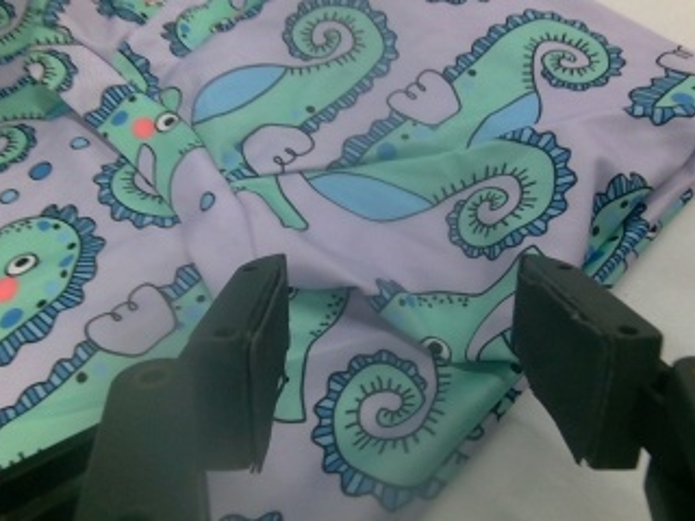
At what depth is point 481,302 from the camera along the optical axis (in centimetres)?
13.0

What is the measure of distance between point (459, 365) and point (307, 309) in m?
0.043

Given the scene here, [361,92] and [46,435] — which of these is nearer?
[46,435]

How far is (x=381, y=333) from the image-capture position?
131 mm

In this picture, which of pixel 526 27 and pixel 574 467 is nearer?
pixel 574 467

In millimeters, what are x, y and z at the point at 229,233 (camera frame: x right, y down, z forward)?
(-33, -8, 133)

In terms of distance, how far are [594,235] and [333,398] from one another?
0.089 metres

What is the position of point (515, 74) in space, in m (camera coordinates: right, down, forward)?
(0.062, -0.068, 0.170)

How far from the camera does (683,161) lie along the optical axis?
149 mm

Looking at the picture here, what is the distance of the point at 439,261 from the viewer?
13.8cm

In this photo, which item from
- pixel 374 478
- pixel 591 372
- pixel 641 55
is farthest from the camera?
pixel 641 55

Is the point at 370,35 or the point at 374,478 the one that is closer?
the point at 374,478

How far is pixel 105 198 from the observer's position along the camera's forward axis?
163 millimetres

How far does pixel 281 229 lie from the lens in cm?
13.3

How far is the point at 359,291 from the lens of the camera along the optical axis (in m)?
0.133

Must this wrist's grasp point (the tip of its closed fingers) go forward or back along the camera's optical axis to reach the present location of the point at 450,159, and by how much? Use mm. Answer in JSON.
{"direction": "forward", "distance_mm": 39}

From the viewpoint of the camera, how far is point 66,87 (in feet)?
0.597

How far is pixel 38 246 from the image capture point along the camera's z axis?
0.505 ft

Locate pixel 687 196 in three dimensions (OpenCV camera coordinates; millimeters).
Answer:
(110, -21, 149)

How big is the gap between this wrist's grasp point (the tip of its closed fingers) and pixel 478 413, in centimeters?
3.6

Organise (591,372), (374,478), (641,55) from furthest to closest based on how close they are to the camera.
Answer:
(641,55) > (374,478) > (591,372)

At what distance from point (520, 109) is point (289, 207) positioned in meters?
0.086

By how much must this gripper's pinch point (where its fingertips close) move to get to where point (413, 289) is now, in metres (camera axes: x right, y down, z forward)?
(0.007, 0.000, 0.021)

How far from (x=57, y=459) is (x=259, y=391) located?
1.11 inches

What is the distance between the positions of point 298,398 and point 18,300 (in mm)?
91

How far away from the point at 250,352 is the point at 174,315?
0.076 m

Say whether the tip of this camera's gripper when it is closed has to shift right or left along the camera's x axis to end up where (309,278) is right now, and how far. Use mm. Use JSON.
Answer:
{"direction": "left", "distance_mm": 22}
